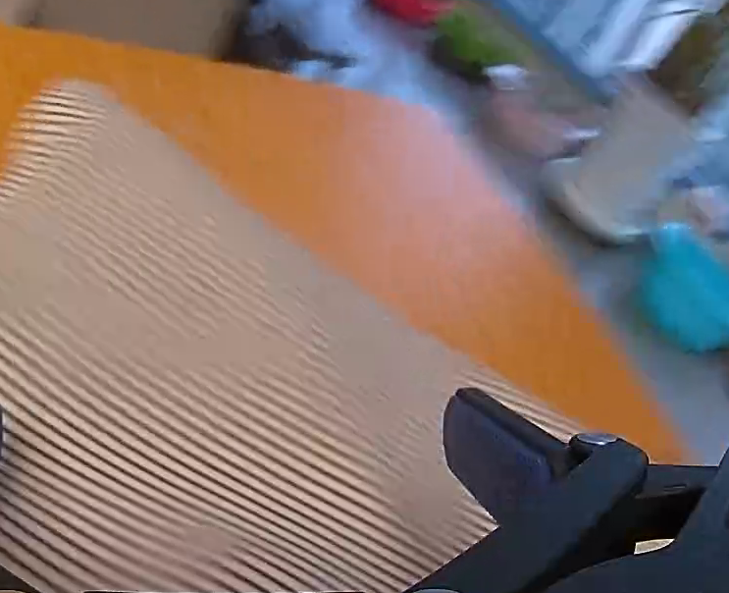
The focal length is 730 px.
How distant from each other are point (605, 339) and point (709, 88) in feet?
5.337

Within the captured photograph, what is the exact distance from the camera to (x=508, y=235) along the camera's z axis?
1.515 feet

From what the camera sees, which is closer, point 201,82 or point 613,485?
point 613,485

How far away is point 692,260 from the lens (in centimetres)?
189.9

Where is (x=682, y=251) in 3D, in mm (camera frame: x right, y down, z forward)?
(890, -102, 1911)

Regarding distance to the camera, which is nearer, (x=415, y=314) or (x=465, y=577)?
(x=465, y=577)

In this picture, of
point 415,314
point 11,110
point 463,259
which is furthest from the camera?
point 463,259

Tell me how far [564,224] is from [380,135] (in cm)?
166.7

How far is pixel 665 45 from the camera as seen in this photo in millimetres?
1838

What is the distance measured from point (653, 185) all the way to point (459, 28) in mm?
986

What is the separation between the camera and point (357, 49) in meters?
2.223

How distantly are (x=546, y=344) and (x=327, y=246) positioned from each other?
0.135 metres

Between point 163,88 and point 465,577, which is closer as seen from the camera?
point 465,577

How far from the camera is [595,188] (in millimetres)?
1983

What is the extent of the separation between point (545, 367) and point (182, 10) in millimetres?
514

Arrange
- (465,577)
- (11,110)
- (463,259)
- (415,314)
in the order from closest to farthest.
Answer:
1. (465,577)
2. (11,110)
3. (415,314)
4. (463,259)

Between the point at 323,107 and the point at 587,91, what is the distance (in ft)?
7.816

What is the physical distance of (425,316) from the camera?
1.156 ft

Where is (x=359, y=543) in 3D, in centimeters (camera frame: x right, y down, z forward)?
(0.1, 7.0, 20.2)

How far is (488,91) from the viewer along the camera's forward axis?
2.435 meters

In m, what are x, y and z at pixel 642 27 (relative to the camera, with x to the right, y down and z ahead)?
(1.056, -0.936, 2.443)

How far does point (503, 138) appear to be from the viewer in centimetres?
224.7

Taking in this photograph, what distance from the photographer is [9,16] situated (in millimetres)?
561
